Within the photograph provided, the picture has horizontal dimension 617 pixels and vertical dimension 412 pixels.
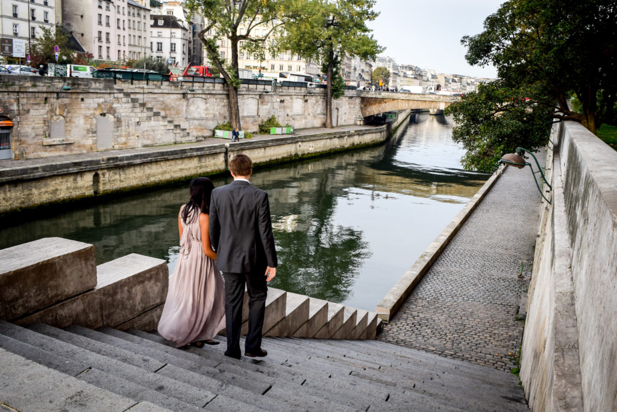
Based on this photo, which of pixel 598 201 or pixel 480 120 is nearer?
pixel 598 201

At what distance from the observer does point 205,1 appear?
27.2 metres

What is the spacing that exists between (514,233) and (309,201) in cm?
959

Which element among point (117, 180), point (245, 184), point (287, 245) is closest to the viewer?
point (245, 184)

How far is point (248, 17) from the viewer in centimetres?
3000

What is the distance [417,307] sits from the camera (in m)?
9.88

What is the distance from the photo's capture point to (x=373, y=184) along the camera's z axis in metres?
27.9

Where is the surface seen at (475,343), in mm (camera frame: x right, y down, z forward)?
(2629, 2160, 8430)

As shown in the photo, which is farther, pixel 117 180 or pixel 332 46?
pixel 332 46

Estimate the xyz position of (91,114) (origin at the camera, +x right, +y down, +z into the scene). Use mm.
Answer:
(-9294, -3930, 23000)

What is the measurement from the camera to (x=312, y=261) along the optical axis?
14844 mm

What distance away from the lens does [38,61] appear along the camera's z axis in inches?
1565

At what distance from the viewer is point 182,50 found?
74750 millimetres

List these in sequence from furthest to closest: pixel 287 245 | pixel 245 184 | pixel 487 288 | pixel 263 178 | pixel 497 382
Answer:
pixel 263 178
pixel 287 245
pixel 487 288
pixel 497 382
pixel 245 184

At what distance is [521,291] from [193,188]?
8891 millimetres

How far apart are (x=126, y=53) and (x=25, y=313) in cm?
6528

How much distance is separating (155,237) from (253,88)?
19.8 metres

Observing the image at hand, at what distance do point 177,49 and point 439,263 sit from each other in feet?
226

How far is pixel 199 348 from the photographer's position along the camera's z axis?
4.02 metres

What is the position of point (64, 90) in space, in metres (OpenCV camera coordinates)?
(-9.79, -4.61, 21.47)

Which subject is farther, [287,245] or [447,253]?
[287,245]

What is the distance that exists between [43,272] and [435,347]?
20.5 feet

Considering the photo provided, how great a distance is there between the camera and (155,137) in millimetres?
26609
